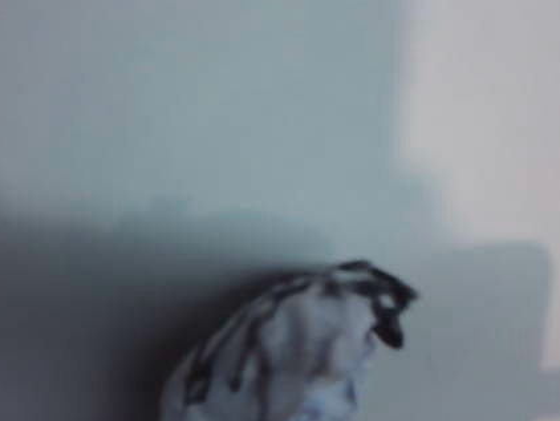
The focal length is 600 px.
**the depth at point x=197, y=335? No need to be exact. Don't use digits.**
eleven centimetres

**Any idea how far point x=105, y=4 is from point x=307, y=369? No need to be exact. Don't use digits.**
six centimetres

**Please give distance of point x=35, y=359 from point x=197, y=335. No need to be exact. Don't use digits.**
three centimetres

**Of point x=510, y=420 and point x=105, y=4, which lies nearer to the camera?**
point x=105, y=4

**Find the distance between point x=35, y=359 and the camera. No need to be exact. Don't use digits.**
ten centimetres

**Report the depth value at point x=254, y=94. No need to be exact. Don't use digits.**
ten centimetres

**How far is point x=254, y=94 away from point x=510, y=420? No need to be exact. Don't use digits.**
eight centimetres

